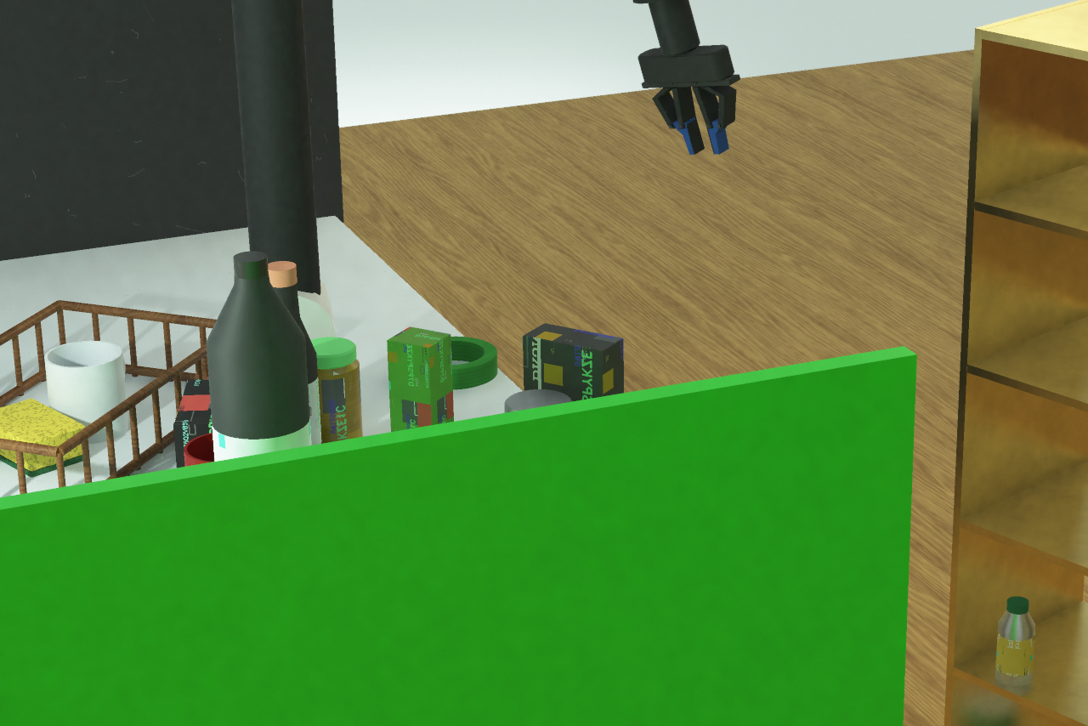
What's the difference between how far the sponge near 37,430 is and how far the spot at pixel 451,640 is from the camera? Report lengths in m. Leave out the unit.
0.72
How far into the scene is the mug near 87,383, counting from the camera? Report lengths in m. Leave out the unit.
2.57
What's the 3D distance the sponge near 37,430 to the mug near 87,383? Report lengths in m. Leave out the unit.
0.08
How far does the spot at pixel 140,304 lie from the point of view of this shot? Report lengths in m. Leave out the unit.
3.00
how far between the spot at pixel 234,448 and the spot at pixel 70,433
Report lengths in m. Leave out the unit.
0.39
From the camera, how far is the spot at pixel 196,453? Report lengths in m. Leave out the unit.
2.36
